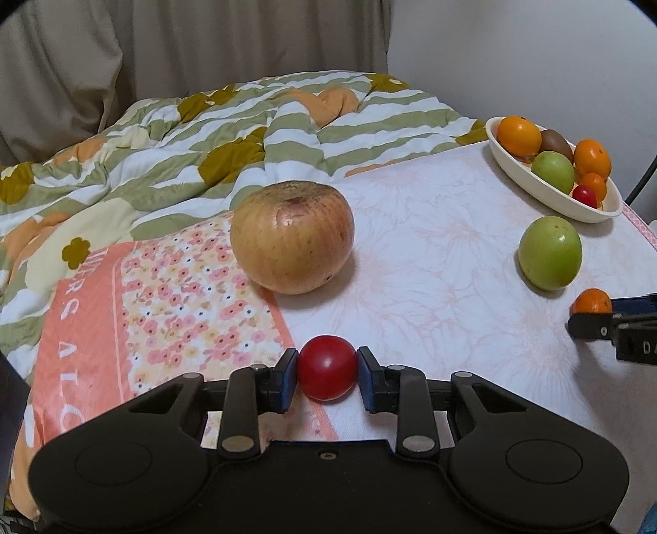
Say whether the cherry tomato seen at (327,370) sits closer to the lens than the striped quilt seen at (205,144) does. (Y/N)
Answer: Y
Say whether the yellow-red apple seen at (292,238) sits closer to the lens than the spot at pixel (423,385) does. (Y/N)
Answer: N
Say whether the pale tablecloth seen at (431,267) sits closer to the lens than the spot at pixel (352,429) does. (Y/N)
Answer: N
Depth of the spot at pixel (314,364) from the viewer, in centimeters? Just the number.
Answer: 13.7
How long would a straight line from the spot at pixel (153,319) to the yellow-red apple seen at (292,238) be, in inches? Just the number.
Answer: 4.4
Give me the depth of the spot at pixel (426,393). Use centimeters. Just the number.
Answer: 8.7
